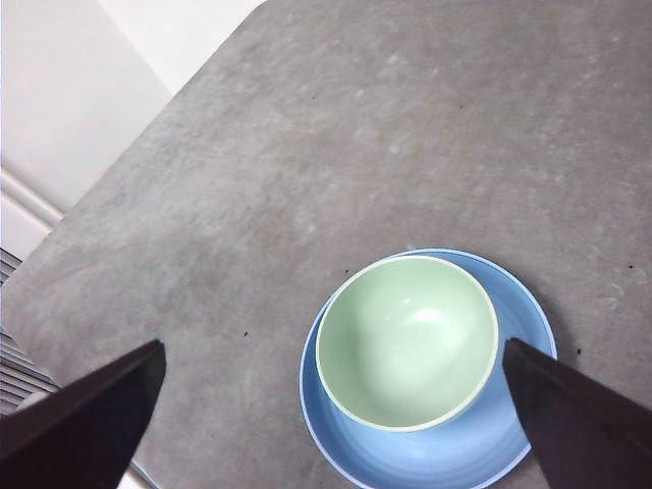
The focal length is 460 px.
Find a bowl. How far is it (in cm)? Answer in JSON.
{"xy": [409, 331], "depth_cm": 39.2}
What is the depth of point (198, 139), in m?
0.73
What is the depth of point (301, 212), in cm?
53.4
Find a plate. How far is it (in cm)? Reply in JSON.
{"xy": [467, 452], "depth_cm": 32.4}
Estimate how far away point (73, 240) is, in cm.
69.7
